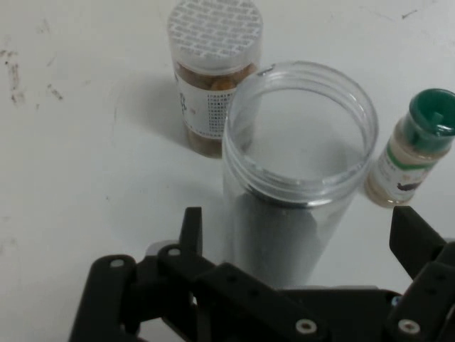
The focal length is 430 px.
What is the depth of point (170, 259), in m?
0.136
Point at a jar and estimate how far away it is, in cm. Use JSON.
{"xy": [297, 192], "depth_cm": 16.6}
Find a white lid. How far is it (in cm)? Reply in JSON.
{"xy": [215, 35], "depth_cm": 28.4}
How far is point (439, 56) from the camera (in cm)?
43.2
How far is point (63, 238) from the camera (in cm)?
33.9
